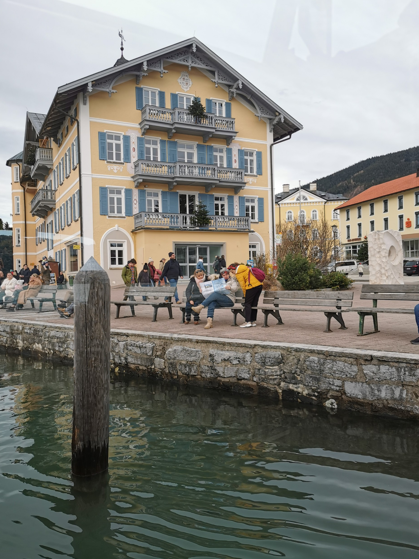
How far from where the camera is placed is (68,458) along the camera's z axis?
16.6ft

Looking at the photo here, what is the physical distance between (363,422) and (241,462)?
1808mm

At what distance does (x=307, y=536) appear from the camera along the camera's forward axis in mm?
3458

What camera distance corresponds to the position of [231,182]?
3054 centimetres

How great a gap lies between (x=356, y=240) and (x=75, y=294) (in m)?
65.9

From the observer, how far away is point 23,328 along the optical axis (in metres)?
12.4

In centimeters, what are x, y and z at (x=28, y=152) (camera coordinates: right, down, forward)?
(-1580, -1111, 4106)

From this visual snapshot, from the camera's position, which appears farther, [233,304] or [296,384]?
[233,304]

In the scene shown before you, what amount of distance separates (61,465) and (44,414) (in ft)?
6.95

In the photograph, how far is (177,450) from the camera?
5.20m

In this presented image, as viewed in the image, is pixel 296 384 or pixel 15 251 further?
pixel 15 251

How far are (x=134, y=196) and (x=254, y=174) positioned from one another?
353 inches

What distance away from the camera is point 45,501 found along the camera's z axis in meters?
4.10

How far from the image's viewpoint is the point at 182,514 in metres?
3.84

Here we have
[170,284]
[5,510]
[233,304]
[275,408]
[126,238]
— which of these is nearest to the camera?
[5,510]

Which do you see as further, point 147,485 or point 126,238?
point 126,238

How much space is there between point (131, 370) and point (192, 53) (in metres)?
26.4

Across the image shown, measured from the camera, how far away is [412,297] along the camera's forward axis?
7668 mm

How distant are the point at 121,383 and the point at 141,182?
2116 cm

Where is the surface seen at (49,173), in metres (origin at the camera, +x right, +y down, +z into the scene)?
(-12.71, -8.44, 37.37)

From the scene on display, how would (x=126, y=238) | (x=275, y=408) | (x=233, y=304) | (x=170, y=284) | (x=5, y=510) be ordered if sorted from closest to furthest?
(x=5, y=510)
(x=275, y=408)
(x=233, y=304)
(x=170, y=284)
(x=126, y=238)

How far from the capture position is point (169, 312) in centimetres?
1185

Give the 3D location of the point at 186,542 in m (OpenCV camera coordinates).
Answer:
(-0.17, 1.94, 3.46)
